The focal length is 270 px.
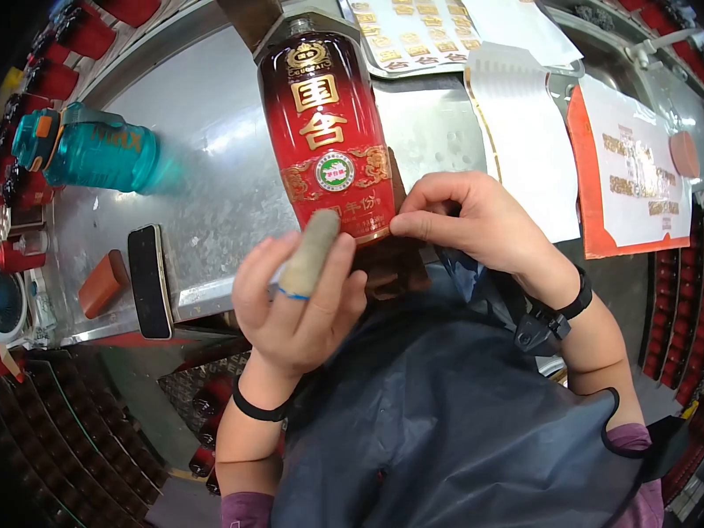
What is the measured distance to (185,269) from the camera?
302 millimetres

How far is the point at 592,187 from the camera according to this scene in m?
0.252

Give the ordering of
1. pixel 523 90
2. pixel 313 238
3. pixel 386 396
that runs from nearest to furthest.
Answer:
pixel 313 238 → pixel 386 396 → pixel 523 90

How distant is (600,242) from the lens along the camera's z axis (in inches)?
10.33

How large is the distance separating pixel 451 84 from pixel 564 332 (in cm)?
29.8

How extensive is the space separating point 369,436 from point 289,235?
164 millimetres

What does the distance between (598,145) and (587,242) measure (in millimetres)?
154

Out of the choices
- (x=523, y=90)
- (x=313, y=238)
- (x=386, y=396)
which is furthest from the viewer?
(x=523, y=90)

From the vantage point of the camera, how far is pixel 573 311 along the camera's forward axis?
175 mm

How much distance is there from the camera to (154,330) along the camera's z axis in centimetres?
29.4

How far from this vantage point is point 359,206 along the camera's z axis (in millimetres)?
177

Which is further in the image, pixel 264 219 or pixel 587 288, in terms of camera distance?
pixel 264 219

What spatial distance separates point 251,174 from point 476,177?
0.235 metres

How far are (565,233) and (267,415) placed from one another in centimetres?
40.9

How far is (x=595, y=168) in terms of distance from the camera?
0.814 feet

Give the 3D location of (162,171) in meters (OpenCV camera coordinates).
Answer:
(-0.265, -0.128, 0.291)

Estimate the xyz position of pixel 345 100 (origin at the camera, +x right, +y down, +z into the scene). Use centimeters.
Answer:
(-0.6, -10.4, 15.0)

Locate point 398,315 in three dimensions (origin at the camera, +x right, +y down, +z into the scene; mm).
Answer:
(60, 68, 348)

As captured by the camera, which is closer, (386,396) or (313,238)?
(313,238)

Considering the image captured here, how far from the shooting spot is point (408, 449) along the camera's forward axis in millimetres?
170

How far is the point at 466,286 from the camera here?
20.3 cm

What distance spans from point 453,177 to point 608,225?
310mm
